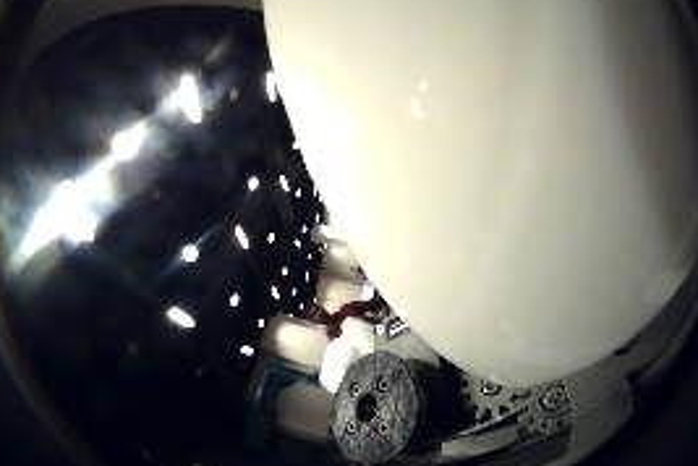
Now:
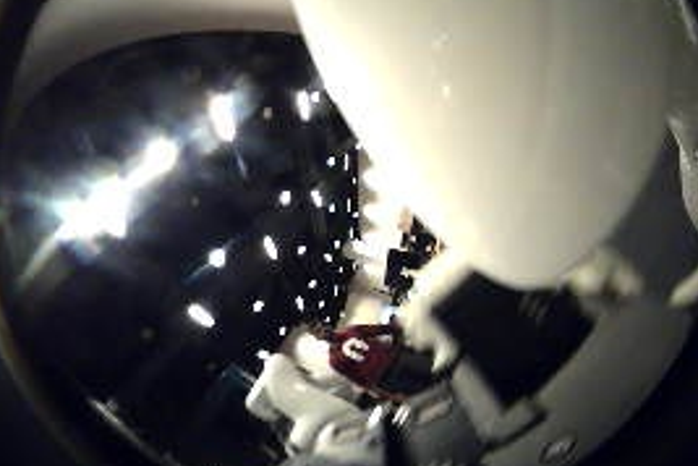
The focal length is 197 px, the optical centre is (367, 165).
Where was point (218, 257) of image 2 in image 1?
[194, 251]
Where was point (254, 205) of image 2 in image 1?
[223, 192]
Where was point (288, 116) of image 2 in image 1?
[255, 96]
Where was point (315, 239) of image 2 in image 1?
[283, 225]
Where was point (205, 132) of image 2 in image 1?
[170, 114]
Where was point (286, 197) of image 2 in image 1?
[254, 182]
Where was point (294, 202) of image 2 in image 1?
[262, 187]
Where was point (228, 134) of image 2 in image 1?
[197, 116]
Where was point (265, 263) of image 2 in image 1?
[238, 253]
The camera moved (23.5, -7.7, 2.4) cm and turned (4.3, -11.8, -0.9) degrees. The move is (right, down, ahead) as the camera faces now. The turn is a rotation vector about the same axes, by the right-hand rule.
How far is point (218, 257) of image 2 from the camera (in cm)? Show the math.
Same point in image 1: (194, 251)
Lens distortion: too large to triangulate
Estimated depth: about 271.4 cm
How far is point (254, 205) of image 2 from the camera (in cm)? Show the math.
Same point in image 1: (223, 192)
Lens distortion: too large to triangulate
Estimated depth: about 351.2 cm
